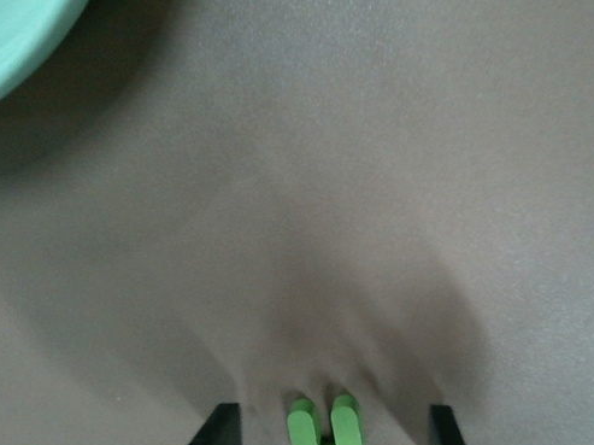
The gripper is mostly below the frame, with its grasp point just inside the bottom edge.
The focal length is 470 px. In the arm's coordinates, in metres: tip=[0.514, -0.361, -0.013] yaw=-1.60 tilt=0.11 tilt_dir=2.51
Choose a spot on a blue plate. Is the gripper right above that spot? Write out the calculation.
Blue plate: at (15, 34)
Spot straight below the gripper: (333, 442)
Gap right in the picture ≈ -0.068 m
Gap up in the picture ≈ 0.126 m
Picture right, in the arm's axes = (cos(yaw), sin(yaw)) = (cos(-1.60), sin(-1.60)) = (-0.029, -1.000)
Picture up, in the arm's axes = (-sin(yaw), cos(yaw)) = (1.000, -0.029)
Move = gap right × picture right + gap up × picture up = -0.068 × (-0.029, -1.000) + 0.126 × (1.000, -0.029) = (0.128, 0.064) m
Target = tip + move = (0.514, -0.361) + (0.128, 0.064) = (0.642, -0.297) m
Distance to move = √(0.128² + 0.064²) = 0.143 m
Lined up (within 0.02 m)? 0.143 ≥ 0.02, so no
